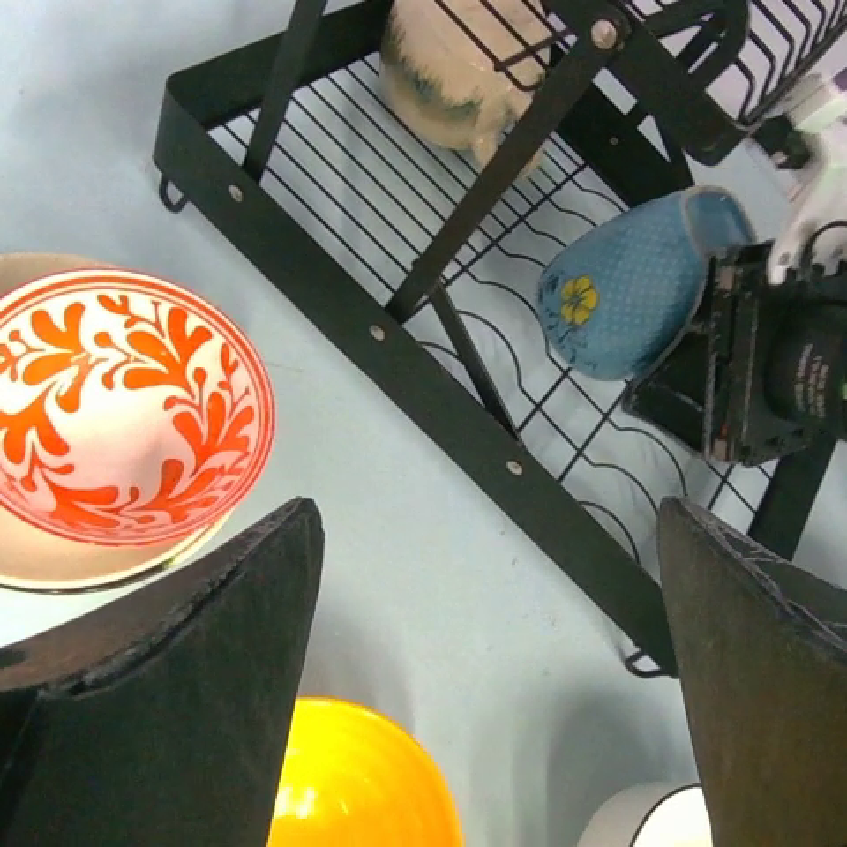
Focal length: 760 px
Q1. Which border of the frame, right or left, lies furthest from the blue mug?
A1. left

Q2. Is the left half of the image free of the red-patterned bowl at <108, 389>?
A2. no

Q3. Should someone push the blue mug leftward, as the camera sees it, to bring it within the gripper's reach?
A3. yes

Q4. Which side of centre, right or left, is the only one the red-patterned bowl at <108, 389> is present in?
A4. left

